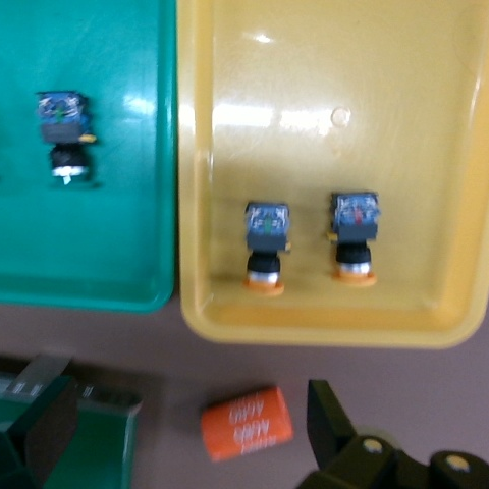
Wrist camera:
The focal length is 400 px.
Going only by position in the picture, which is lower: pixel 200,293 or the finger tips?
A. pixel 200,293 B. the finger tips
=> B
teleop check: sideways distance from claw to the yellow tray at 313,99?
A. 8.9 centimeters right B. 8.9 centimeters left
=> A
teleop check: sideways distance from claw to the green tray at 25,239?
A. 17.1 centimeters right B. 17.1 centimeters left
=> B
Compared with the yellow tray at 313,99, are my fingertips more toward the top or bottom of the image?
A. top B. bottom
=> B
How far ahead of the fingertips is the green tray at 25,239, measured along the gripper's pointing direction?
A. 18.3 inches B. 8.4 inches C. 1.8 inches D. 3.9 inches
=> B
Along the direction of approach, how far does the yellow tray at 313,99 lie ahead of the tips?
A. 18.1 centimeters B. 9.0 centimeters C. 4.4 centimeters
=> A
